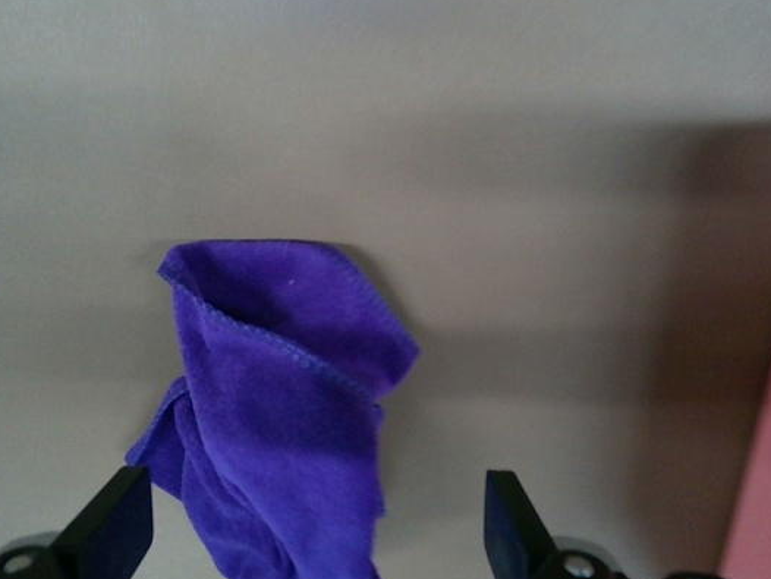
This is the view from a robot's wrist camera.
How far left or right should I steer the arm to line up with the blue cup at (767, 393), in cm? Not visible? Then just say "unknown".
unknown
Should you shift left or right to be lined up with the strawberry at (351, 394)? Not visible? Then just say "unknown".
unknown
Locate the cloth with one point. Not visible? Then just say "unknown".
(286, 421)
